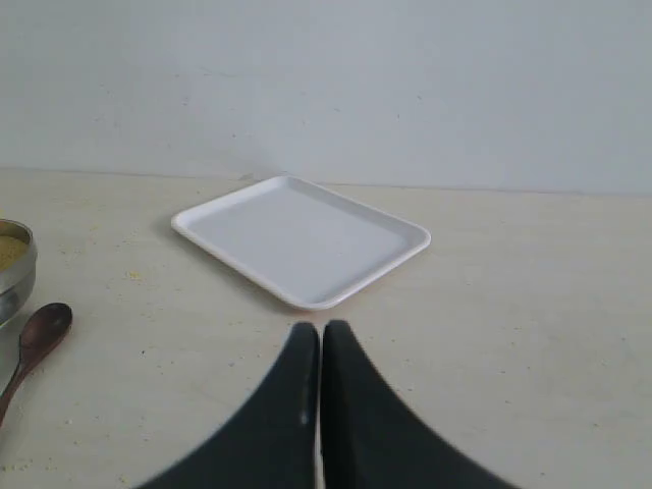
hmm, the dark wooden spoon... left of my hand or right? left
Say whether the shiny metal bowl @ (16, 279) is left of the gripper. yes
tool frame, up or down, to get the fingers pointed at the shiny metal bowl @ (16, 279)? down
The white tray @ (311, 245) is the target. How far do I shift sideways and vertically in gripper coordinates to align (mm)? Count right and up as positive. [-9, -145]
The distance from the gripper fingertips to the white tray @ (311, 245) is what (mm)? 433
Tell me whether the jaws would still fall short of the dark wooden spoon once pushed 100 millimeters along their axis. yes
